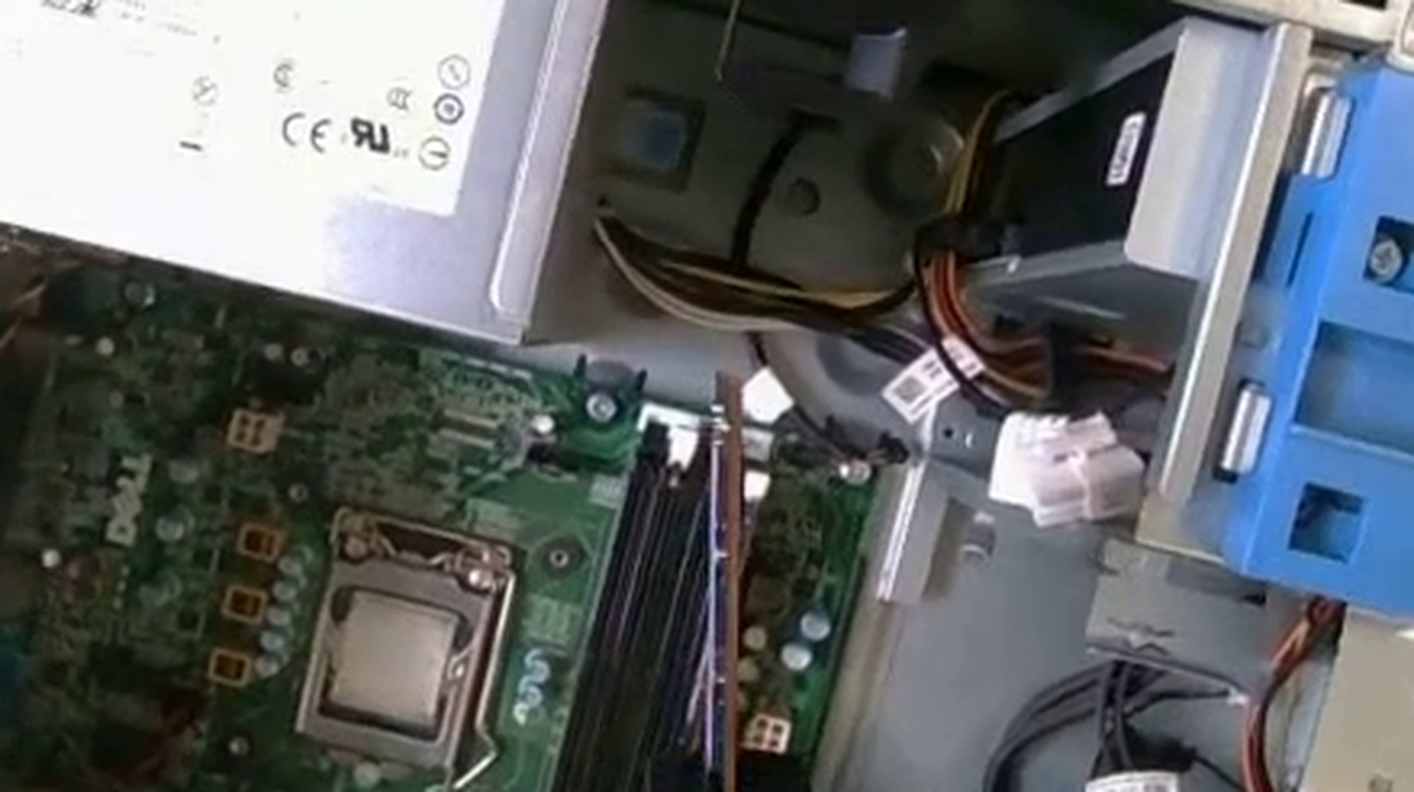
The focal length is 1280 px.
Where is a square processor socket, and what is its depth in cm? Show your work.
Pixel: (410, 629)
Edge pixels: (390, 760), (433, 529)
Span in the image = √((433 - 390)² + (760 - 529)²) = 235 px
Real span ≈ 6.6 cm
Distance = focal length · real span / span in the image = 1280 · 6.6 / 235 = 35.9 cm
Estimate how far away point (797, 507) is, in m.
0.356
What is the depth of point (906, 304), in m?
0.354
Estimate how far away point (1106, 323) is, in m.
0.311
